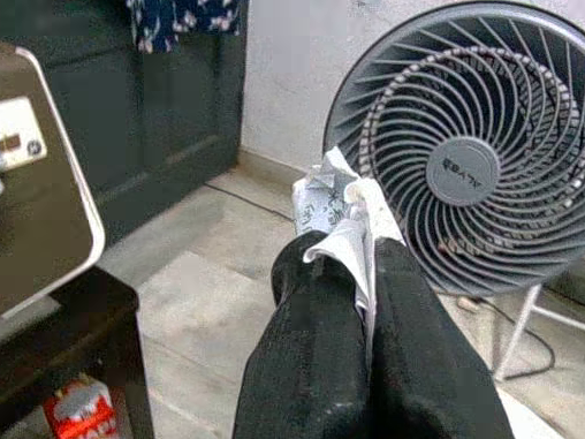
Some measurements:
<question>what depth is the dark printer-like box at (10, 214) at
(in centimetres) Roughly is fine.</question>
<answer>Maybe 39 cm.</answer>
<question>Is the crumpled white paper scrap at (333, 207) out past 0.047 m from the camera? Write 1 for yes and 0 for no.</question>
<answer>1</answer>
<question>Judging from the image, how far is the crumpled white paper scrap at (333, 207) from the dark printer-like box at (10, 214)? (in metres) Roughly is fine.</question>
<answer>Roughly 0.37 m.</answer>
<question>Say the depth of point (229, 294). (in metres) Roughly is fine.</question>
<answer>I'd say 1.17 m.</answer>
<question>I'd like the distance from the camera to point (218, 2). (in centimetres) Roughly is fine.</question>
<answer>114 cm.</answer>
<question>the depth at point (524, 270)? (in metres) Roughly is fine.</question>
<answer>Roughly 0.41 m from the viewpoint.</answer>
